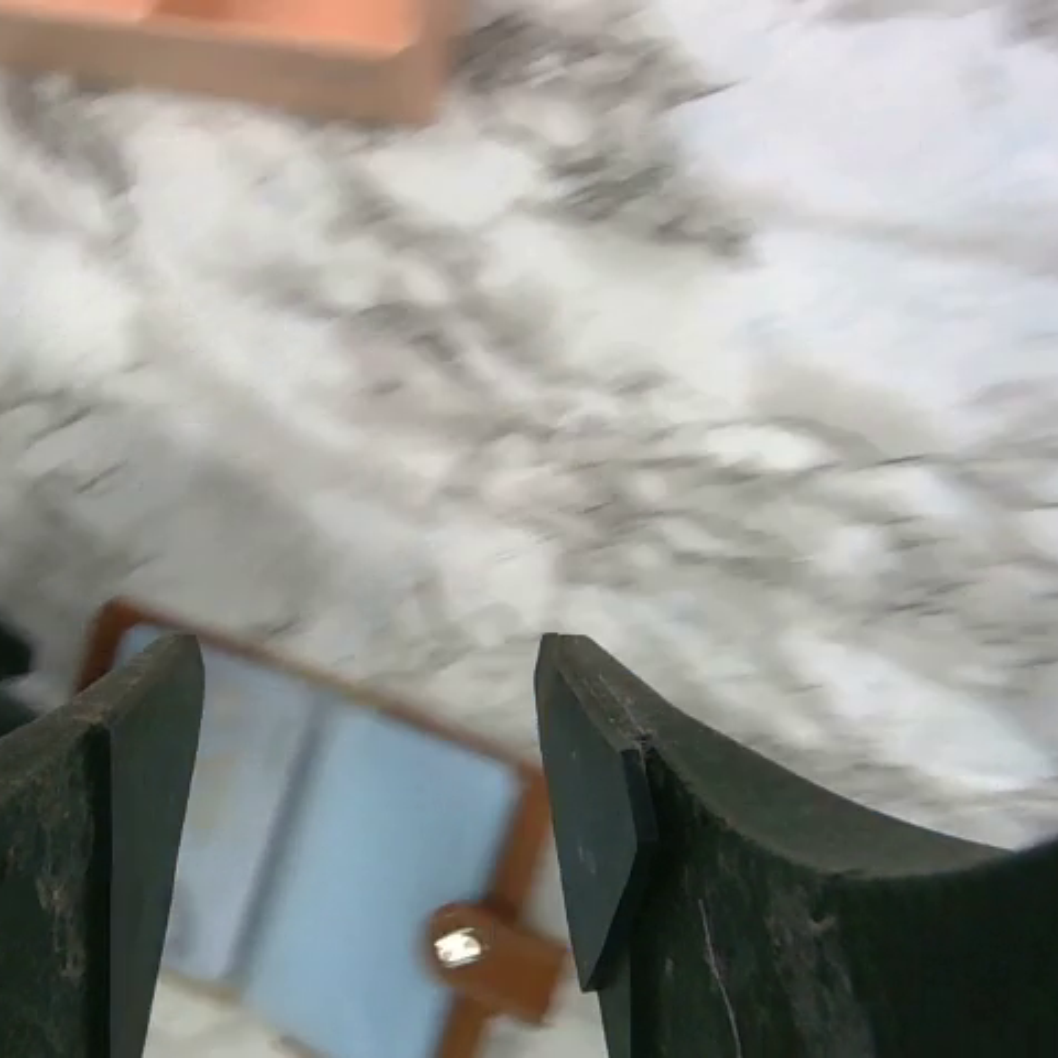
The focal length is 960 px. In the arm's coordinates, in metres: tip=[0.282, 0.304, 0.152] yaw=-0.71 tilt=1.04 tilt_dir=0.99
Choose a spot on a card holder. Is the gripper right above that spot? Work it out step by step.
Card holder: pixel (344, 816)
Where the gripper would land: (488, 665)
Offset right in the image ≈ -0.042 m
Offset up in the image ≈ -0.044 m
Image right, in the arm's axes = (cos(yaw), sin(yaw)) = (cos(-0.71), sin(-0.71)) = (0.758, -0.652)
Image up, in the arm's axes = (-sin(yaw), cos(yaw)) = (0.652, 0.758)
Move = offset right × image right + offset up × image up = -0.042 × (0.758, -0.652) + (-0.044) × (0.652, 0.758) = (-0.061, -0.006) m
New position = tip + move = (0.282, 0.304) + (-0.061, -0.006) = (0.221, 0.298) m
Distance to move = √((-0.061)² + (-0.006)²) = 0.061 m
Lined up (within 0.02 m)? 0.061 ≥ 0.02, so no
